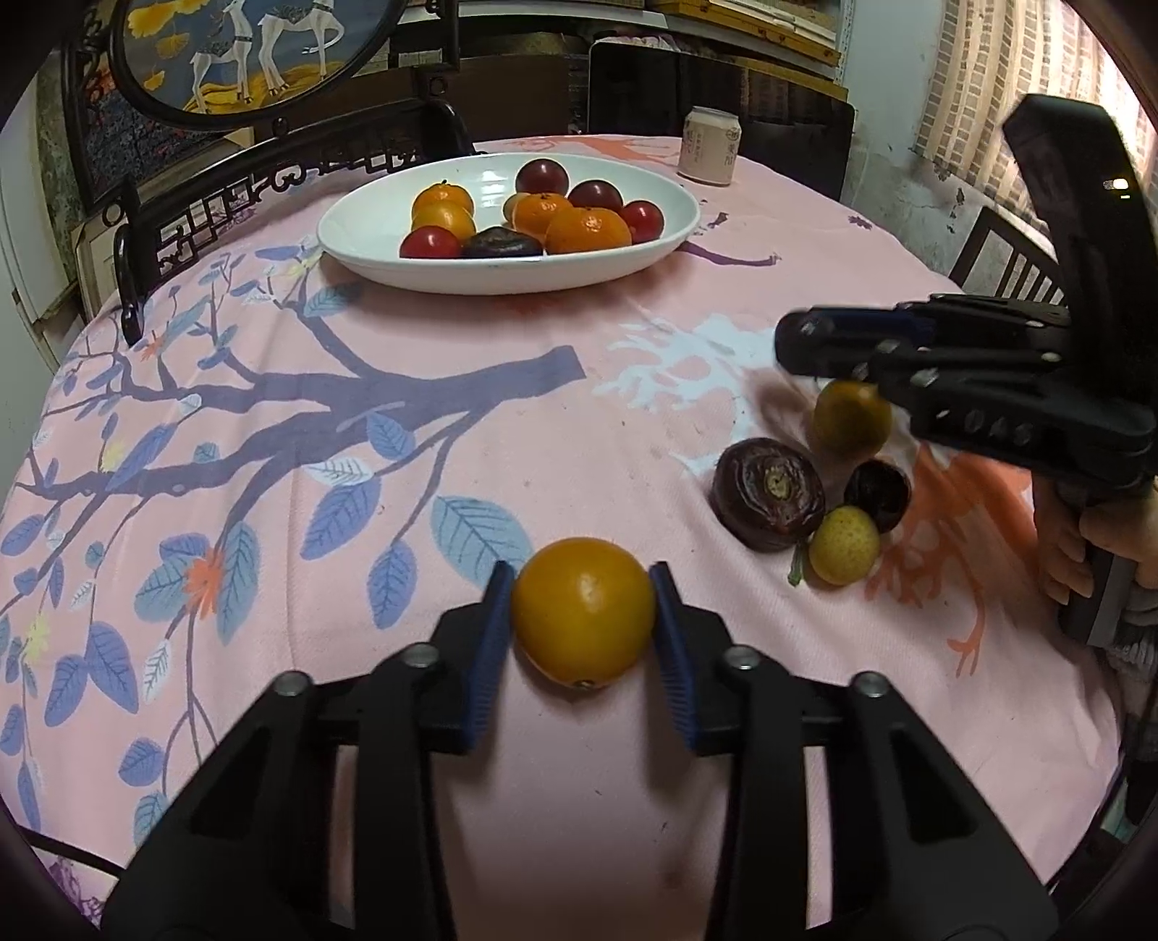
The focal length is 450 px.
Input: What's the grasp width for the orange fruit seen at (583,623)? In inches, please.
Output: Around 1.4 inches, I'd say.
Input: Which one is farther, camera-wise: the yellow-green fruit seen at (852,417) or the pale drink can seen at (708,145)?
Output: The pale drink can is further.
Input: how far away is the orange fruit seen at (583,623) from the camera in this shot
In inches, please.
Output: 3.7 inches or so.
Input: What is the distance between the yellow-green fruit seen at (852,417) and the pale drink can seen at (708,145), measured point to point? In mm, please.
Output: Straight line: 403 millimetres.
